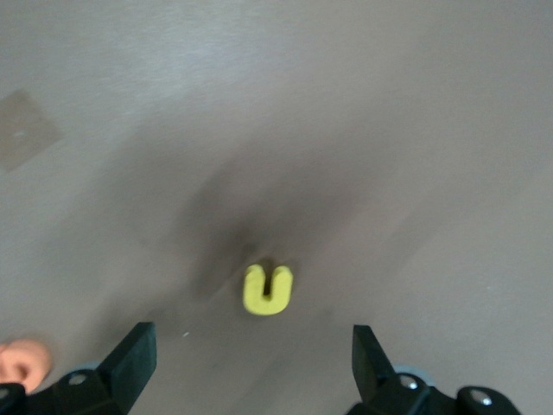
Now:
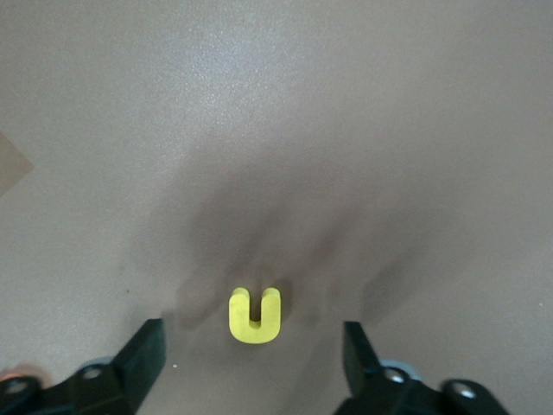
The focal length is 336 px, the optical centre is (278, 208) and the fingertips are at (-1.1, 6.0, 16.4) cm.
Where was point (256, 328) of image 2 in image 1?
[268, 301]
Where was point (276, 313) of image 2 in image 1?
[287, 289]
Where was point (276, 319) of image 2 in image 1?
[286, 294]
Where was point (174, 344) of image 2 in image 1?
[187, 314]
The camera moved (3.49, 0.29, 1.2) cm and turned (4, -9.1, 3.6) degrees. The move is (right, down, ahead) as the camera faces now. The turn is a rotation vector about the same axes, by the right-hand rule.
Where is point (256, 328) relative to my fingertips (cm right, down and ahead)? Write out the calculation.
Same point in image 1: (268, 301)
Lens distortion: small
Corrected for the turn = (268, 301) rotated by (-4, 9.1, -3.6) degrees = (329, 327)
Parallax in x = 329 - 256 = 73 px
Pixels from centre = 329 - 278 = 51 px
Depth = (focal length * move right - pixels from centre * move ahead) / parallax = (336 * 3.49 - 51 * 1.2) / 73 = (1172.64 - 61.2) / 73 = 1111.44 / 73 = 15.2 cm
Right of the camera = (x - centre x) * depth / focal length = (256 - 278) * 15.2 / 336 = -1.0 cm
Down from the camera = (y - centre y) * depth / focal length = (328 - 208) * 15.2 / 336 = 5.4 cm
Offset = (right, down, depth) - fingertips = (-1.0, 5.4, 15.2) - (-1.1, 6.0, 16.4) = (0.1, -0.6, -1.2) cm
Would the fingertips close on that exact spot? yes
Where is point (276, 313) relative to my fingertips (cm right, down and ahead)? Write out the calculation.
Same point in image 1: (287, 289)
Lens distortion: small
Corrected for the turn = (287, 289) rotated by (-4, 9.1, -3.6) degrees = (348, 314)
Parallax in x = 348 - 276 = 72 px
Pixels from centre = 348 - 278 = 70 px
Depth = (focal length * move right - pixels from centre * move ahead) / parallax = (336 * 3.49 - 70 * 1.2) / 72 = (1172.64 - 84) / 72 = 1088.64 / 72 = 15.1 cm
Right of the camera = (x - centre x) * depth / focal length = (276 - 278) * 15.1 / 336 = -0.1 cm
Down from the camera = (y - centre y) * depth / focal length = (313 - 208) * 15.1 / 336 = 4.7 cm
Offset = (right, down, depth) - fingertips = (-0.1, 4.7, 15.1) - (-1.1, 6.0, 16.4) = (1.0, -1.3, -1.3) cm
Would the fingertips close on that exact spot? maybe
